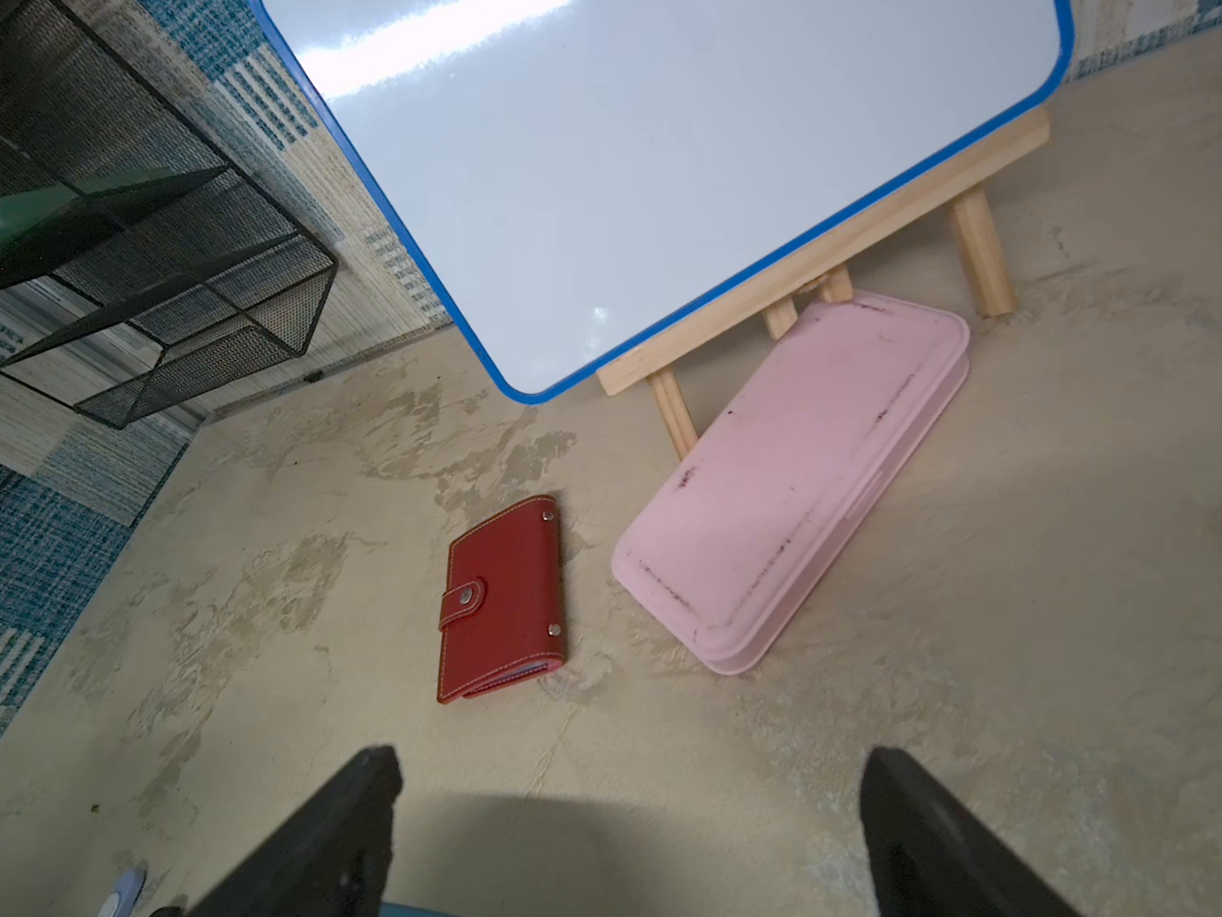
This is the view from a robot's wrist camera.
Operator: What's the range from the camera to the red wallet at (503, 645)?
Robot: 30.9 centimetres
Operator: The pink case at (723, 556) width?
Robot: 8.8 centimetres
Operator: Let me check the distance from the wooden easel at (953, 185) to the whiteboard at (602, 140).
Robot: 15.9 centimetres
